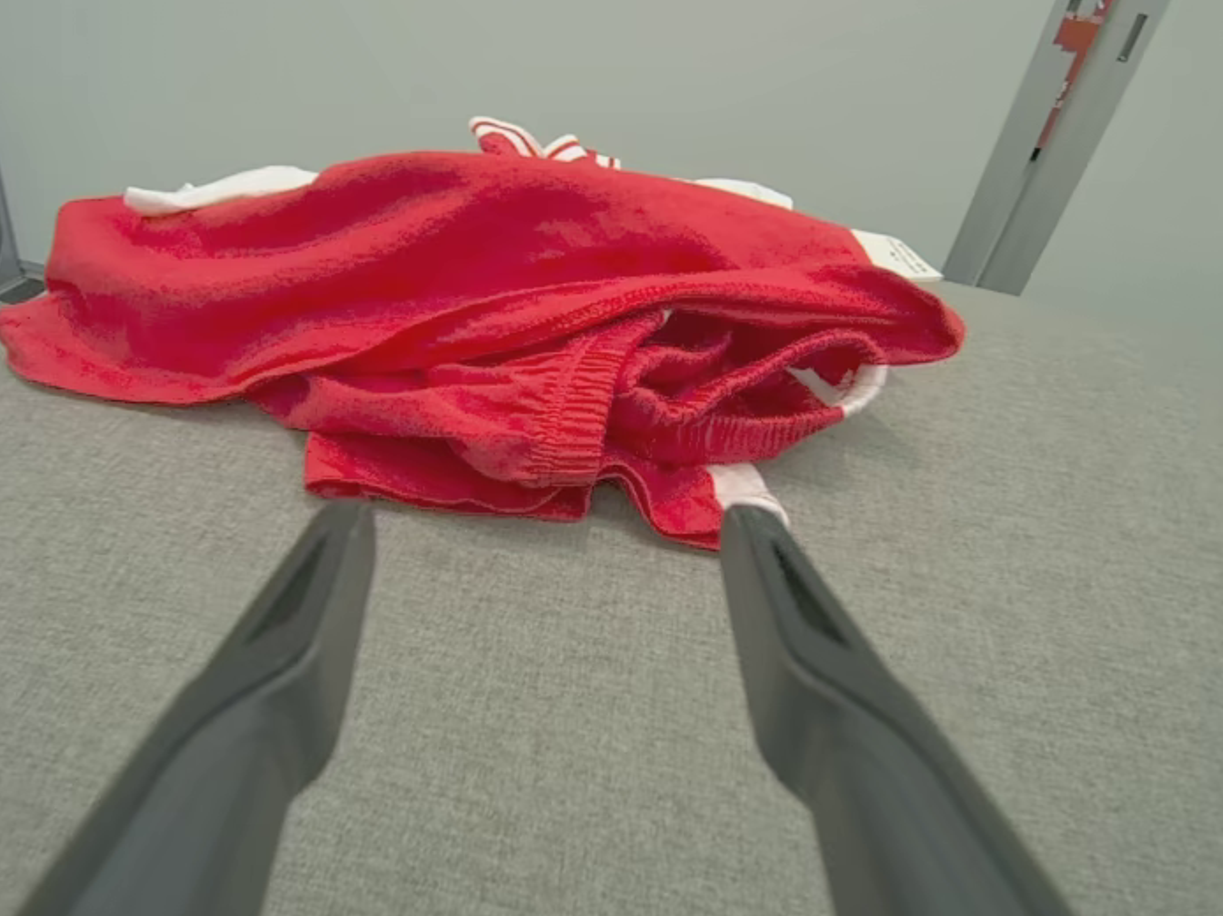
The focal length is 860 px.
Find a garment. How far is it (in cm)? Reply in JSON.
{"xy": [527, 325], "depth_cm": 26.0}
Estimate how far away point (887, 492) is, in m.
0.290
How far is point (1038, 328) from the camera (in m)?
0.431
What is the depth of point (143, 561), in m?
0.238
